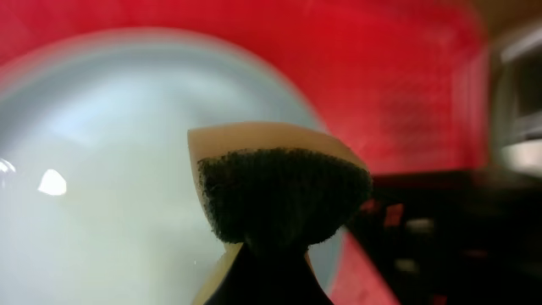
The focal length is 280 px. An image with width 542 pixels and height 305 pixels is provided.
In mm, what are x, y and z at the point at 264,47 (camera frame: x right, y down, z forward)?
(-4, -69, 181)

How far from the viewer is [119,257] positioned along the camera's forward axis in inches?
5.55

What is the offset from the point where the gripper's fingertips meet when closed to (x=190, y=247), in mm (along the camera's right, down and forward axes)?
(-46, 21, 64)

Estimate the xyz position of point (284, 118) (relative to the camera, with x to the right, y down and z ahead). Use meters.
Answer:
(0.009, -0.024, 0.188)

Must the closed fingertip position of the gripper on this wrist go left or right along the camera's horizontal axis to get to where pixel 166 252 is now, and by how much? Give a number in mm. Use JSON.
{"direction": "left", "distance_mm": 58}

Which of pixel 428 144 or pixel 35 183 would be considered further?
pixel 428 144

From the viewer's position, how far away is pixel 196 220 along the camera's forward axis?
160 millimetres

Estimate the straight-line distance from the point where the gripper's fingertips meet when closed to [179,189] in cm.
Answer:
8.0

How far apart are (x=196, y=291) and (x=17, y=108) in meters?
0.129

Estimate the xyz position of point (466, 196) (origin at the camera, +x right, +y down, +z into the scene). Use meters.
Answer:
(0.086, 0.019, 0.121)

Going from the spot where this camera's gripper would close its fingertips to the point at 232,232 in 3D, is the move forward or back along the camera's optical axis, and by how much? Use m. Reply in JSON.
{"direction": "back", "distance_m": 0.022}

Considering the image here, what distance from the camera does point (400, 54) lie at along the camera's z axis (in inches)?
9.76

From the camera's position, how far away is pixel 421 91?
264 millimetres

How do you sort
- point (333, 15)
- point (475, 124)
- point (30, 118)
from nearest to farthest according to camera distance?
point (30, 118)
point (333, 15)
point (475, 124)

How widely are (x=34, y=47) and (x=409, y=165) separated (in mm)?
279

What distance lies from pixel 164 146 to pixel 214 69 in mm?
54

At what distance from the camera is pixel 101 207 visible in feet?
0.448

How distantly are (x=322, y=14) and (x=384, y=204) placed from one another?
0.144 metres

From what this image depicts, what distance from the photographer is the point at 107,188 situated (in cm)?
13.8

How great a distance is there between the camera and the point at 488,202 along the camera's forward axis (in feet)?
0.378

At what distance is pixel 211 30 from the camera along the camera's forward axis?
0.535 feet

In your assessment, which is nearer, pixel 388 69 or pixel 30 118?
pixel 30 118

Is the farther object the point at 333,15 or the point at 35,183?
the point at 333,15

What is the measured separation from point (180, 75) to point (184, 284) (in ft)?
0.389

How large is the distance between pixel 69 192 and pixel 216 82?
0.095 m

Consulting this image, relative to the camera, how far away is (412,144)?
25.9 cm

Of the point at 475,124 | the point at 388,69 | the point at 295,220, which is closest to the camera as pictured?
the point at 295,220
